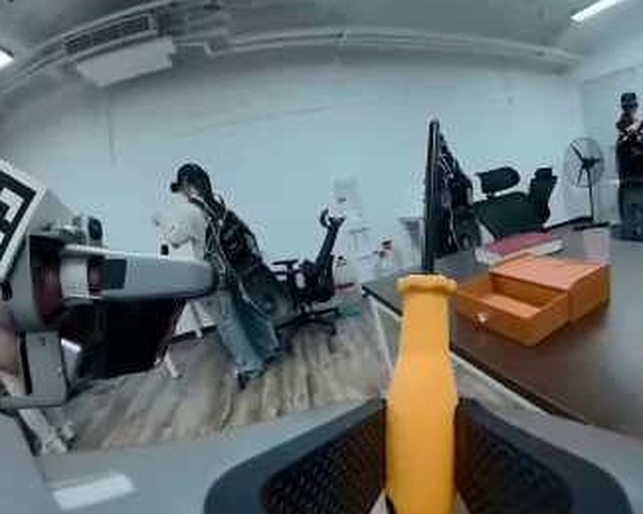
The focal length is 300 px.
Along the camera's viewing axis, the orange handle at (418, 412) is 0.09m out.
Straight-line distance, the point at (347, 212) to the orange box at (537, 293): 2.95m.
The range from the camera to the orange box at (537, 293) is 0.48m.
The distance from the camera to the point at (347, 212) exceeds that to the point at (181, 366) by 0.59m.
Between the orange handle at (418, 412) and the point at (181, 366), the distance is 3.15m.
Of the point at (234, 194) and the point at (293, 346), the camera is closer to the point at (293, 346).
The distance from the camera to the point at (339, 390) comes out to 1.75m.
